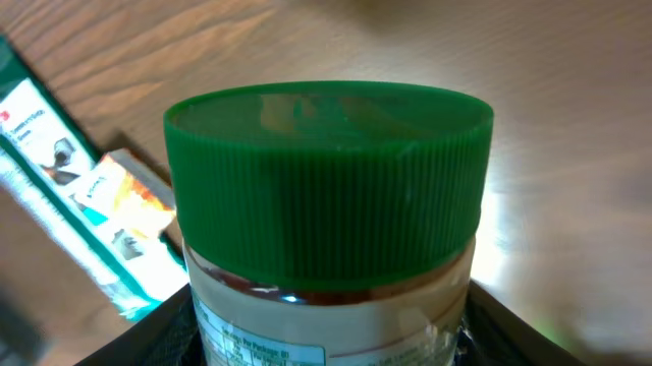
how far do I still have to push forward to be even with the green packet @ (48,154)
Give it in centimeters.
approximately 20.6 cm
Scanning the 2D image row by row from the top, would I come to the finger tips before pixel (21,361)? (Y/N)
Y
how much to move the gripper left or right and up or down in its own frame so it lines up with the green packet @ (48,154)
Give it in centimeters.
left 25.0 cm, then down 2.9 cm
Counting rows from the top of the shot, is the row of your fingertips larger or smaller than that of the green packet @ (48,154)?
larger
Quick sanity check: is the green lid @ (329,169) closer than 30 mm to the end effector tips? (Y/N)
N
